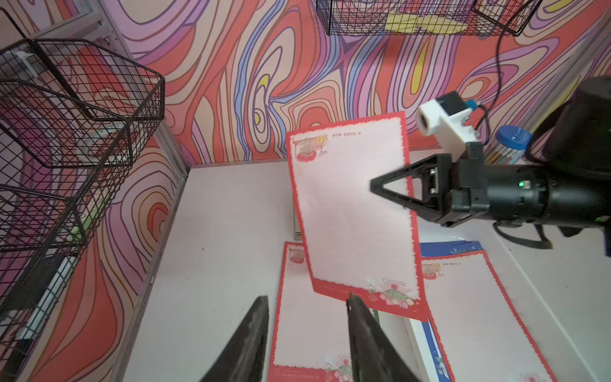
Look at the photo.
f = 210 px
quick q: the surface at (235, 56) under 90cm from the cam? Yes
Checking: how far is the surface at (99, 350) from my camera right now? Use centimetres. 38.0cm
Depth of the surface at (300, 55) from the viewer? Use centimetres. 54.4cm
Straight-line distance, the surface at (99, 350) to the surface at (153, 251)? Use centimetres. 20.8cm
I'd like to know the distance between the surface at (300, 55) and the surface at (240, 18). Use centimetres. 15.5cm
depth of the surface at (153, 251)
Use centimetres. 54.8cm
